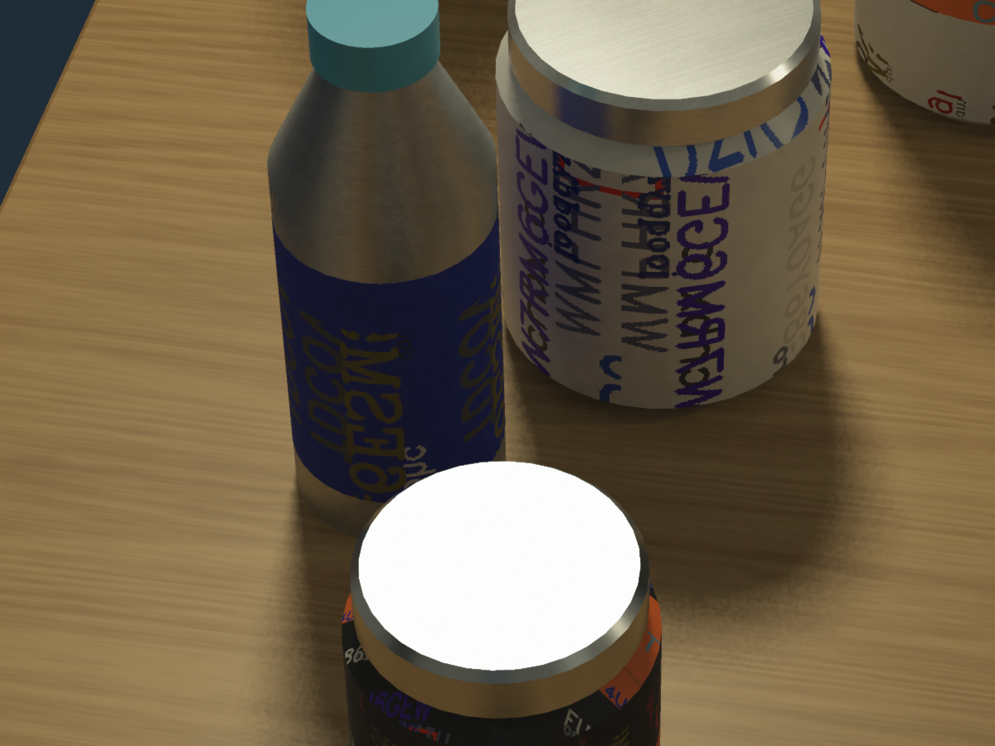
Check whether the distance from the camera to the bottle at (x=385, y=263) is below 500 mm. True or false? False.
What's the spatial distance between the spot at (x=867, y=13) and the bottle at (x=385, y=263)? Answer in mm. 233 mm.
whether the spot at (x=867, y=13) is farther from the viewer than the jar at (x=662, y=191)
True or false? True.
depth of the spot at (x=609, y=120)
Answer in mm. 812 mm.
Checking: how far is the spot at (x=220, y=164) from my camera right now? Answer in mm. 955 mm.
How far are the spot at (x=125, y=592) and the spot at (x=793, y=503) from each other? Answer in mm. 170 mm.
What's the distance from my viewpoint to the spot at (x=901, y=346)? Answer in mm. 896 mm.
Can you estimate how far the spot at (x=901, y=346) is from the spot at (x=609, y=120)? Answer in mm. 127 mm.
